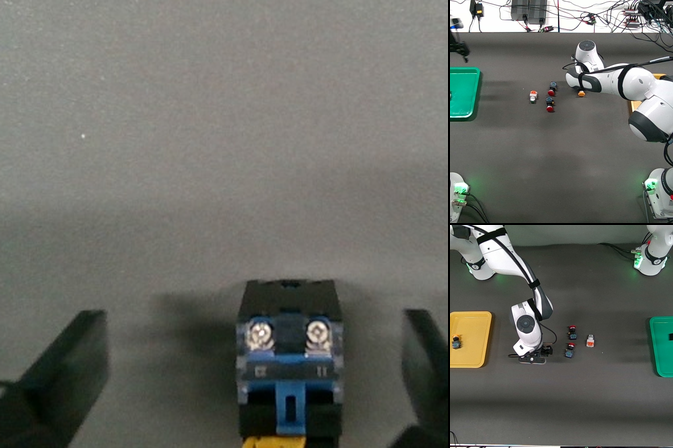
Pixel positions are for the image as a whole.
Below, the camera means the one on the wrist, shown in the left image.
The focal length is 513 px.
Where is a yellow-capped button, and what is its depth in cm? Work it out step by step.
Location: (288, 380)
Edge pixels: (235, 371), (344, 371)
Size in the image = 344 - 235 = 109 px
True size ≈ 3.1 cm
Distance = focal length × true size / size in the image = 513 × 3.1 / 109 = 14.6 cm
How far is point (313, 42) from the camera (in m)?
0.167
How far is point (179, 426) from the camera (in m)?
0.179
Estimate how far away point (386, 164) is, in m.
0.171
